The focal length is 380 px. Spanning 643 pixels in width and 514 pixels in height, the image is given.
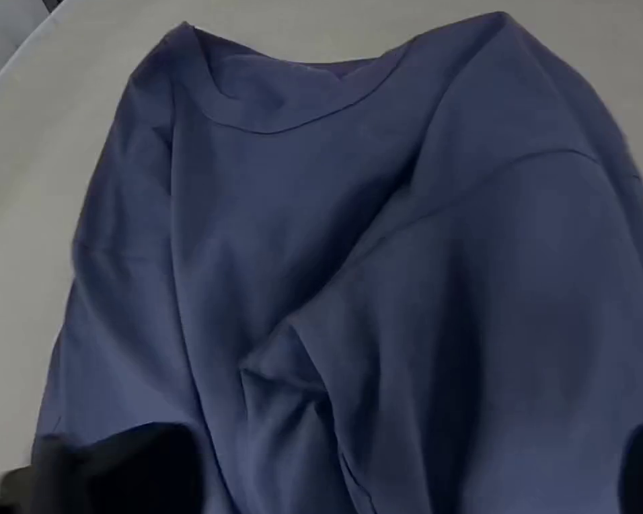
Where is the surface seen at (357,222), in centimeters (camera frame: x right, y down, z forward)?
(2.0, -1.9, 20.9)

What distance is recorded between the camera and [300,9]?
330mm

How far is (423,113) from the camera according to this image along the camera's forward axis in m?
0.210

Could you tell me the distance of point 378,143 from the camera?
0.212 meters

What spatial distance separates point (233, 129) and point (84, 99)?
22.2 cm

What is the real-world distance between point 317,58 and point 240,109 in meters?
0.089

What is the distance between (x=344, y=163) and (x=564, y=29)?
27.9 cm

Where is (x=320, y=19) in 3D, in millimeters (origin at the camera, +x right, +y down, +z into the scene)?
(-11, -223, 319)

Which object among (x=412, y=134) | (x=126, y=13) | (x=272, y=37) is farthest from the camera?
(x=126, y=13)

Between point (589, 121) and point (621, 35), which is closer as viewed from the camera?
point (589, 121)

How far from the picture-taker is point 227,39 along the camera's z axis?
32.7 cm

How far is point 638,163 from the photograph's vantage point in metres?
0.216

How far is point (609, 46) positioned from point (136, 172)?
1.461ft

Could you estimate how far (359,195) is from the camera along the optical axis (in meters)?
0.209

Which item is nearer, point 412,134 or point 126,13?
point 412,134

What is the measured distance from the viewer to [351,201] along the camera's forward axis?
0.688 feet

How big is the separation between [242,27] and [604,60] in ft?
1.157

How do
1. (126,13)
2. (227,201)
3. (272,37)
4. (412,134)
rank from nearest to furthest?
(412,134)
(227,201)
(272,37)
(126,13)

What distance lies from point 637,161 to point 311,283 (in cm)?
26.0

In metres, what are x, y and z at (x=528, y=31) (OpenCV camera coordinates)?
(0.181, -0.211, 0.275)

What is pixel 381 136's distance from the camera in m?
0.213

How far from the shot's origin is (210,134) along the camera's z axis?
10.26 inches

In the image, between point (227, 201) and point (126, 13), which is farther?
point (126, 13)
